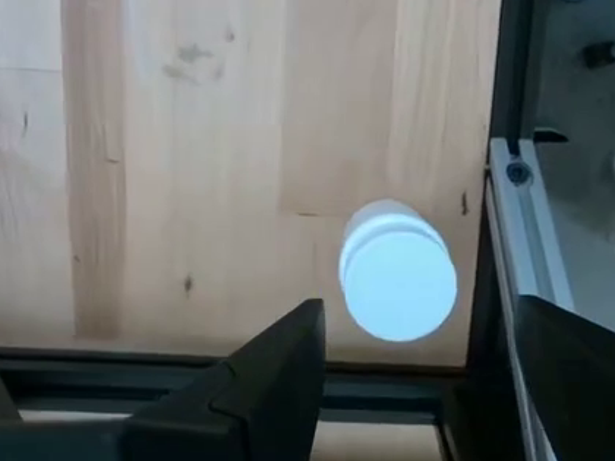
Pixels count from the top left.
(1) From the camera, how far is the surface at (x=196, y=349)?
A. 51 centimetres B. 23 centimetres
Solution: B
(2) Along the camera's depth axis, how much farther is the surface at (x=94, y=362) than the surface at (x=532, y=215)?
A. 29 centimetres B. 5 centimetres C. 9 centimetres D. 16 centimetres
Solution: B
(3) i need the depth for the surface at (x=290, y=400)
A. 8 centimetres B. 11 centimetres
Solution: A
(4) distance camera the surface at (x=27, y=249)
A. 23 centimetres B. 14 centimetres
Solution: A
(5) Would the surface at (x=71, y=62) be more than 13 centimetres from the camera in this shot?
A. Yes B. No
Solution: A
